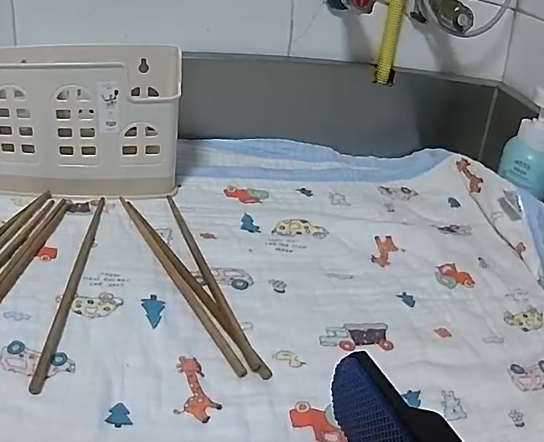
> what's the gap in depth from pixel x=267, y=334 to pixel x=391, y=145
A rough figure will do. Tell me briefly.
Roughly 30 cm.
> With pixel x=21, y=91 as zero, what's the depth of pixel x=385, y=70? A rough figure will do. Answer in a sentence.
It's 20 cm farther away.
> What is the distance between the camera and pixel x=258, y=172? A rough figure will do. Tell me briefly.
Looks like 59 cm.
